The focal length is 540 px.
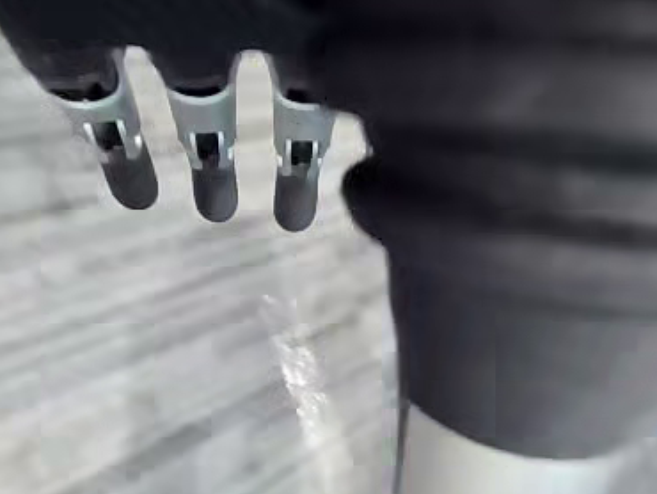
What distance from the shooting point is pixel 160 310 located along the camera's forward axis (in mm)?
575

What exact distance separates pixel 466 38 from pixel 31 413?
54.0 centimetres

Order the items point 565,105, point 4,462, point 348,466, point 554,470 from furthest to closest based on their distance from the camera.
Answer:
point 348,466, point 4,462, point 554,470, point 565,105

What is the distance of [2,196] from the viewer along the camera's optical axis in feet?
1.636

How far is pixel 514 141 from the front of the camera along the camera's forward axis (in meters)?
0.057

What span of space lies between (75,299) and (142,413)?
0.453 feet

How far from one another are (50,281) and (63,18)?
0.503m

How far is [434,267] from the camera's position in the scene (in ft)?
0.218

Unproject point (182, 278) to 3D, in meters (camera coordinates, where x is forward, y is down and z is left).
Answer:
(0.600, 0.036, 0.169)

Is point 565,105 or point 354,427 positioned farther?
point 354,427

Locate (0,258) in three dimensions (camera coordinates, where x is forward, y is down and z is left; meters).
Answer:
(0.486, 0.010, 0.312)

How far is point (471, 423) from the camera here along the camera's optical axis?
80 mm

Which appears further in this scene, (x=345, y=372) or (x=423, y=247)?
(x=345, y=372)

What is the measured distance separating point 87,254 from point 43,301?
2.56 inches

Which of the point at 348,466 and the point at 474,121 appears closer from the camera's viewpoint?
the point at 474,121

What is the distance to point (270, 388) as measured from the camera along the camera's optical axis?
0.653 m

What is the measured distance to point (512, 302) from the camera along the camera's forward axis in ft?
0.208

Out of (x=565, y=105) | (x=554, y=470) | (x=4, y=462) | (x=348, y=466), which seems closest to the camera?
(x=565, y=105)

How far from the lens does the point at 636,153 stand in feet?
0.175

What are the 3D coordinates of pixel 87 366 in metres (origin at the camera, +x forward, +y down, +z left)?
(0.513, 0.121, 0.245)

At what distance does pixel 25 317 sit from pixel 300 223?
0.415 metres

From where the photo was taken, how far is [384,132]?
66mm

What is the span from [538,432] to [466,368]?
16 millimetres
